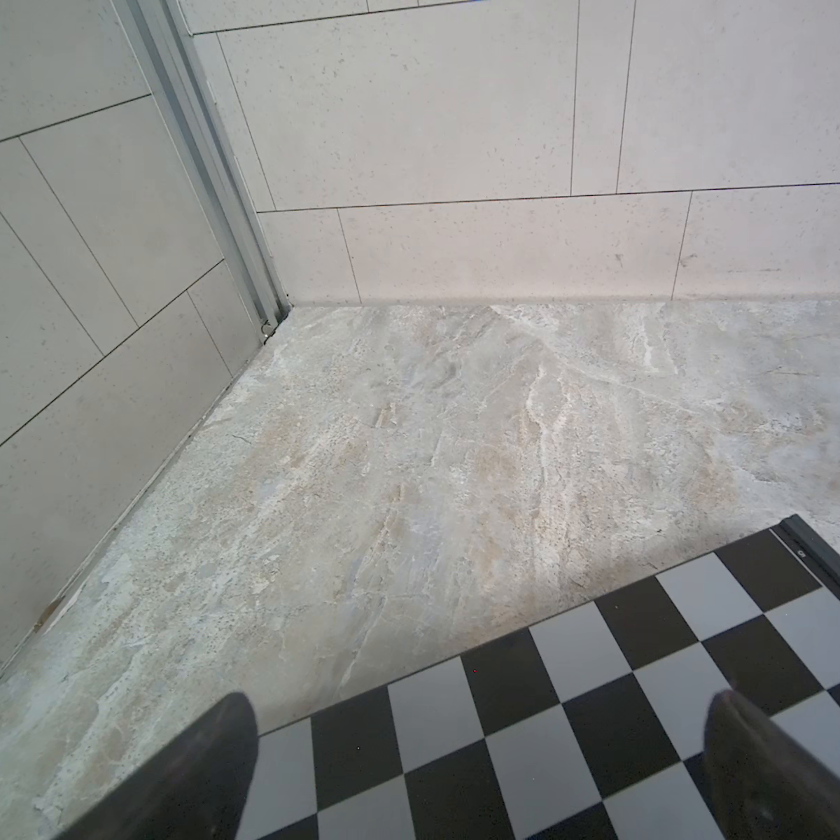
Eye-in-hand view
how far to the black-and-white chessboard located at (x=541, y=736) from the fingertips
About 6.8 cm.
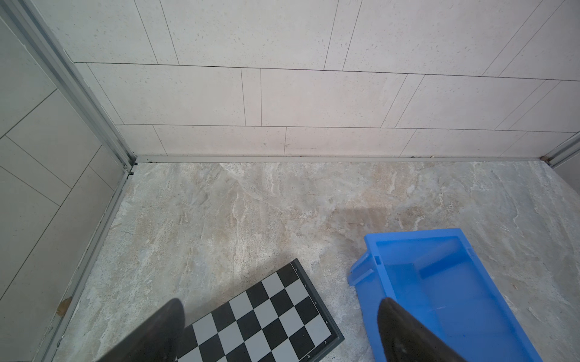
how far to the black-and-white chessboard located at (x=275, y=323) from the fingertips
About 22.5 cm.
